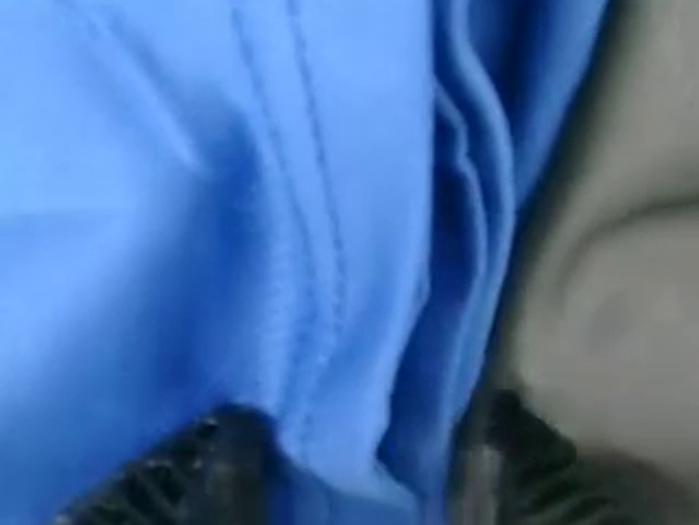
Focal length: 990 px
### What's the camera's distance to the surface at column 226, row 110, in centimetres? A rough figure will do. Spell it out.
twelve centimetres

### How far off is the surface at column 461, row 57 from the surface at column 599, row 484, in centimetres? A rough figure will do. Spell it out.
five centimetres

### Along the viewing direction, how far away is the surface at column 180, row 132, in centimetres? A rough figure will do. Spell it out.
twelve centimetres

